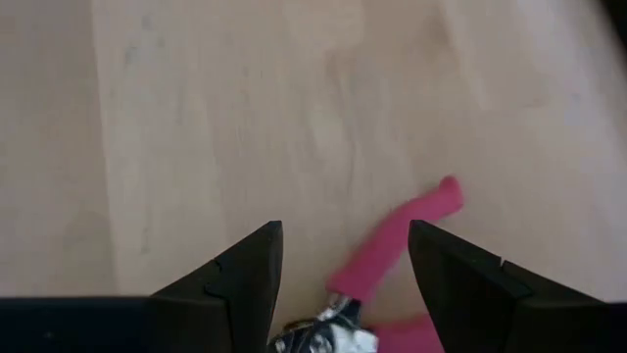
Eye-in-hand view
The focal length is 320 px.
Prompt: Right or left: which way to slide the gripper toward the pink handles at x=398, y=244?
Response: right

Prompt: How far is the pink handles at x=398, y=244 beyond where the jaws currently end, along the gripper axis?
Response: 0.028 m

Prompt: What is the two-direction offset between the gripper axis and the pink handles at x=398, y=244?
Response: 0.027 m to the right, 0.023 m down

